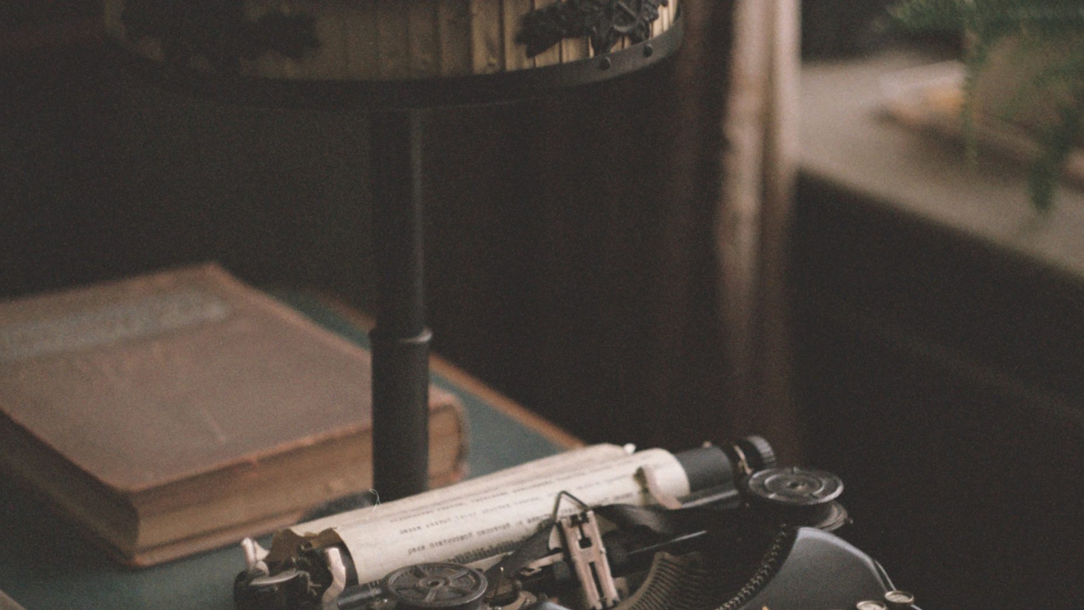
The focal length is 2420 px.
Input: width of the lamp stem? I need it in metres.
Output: 0.02m
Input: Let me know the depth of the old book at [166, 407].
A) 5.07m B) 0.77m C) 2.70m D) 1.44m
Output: D) 1.44m
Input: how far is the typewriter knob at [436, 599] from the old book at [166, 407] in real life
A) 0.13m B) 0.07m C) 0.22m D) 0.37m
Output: D) 0.37m
